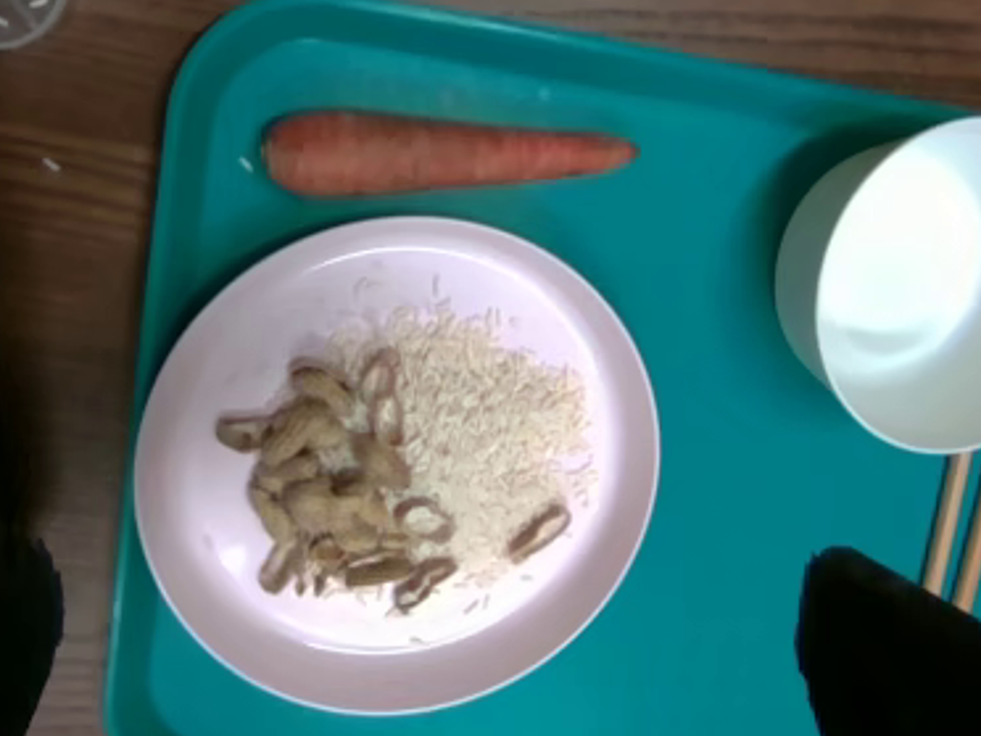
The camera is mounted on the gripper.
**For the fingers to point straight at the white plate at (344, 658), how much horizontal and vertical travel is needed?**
left by 1 in; down by 8 in

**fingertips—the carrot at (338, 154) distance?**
8 in

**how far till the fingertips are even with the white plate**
6 in

